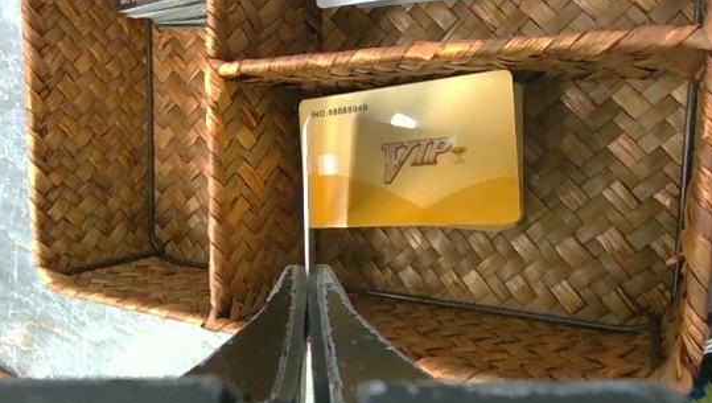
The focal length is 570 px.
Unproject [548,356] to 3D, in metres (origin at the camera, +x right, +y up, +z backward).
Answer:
(0.062, -0.050, -0.190)

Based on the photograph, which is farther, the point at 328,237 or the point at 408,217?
the point at 328,237

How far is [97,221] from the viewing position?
0.283 m

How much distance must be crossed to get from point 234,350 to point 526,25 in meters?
0.187

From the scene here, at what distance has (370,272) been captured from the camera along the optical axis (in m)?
0.264

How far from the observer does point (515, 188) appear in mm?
207

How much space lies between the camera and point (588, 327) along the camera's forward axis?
0.222 m

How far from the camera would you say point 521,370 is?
17.3 cm

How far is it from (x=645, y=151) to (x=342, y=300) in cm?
15.2

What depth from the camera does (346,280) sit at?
0.269 m

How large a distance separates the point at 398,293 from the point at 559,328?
2.71 inches

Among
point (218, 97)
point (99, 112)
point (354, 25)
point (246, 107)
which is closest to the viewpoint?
point (218, 97)

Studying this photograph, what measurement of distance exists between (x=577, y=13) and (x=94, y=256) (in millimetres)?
244

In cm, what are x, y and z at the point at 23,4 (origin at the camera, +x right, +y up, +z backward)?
(-14.7, 8.7, -24.1)

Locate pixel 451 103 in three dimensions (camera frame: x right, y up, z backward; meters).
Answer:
(0.034, 0.036, -0.213)

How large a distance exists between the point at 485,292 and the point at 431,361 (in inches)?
2.84

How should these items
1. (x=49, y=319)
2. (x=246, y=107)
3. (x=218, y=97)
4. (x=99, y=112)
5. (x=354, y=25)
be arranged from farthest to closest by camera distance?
(x=49, y=319), (x=99, y=112), (x=354, y=25), (x=246, y=107), (x=218, y=97)

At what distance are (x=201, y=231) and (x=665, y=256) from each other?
21.6 centimetres

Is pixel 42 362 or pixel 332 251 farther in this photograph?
pixel 42 362

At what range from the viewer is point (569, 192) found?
225mm

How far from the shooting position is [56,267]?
0.845ft

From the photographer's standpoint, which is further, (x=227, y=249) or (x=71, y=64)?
(x=71, y=64)

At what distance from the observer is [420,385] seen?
0.034m
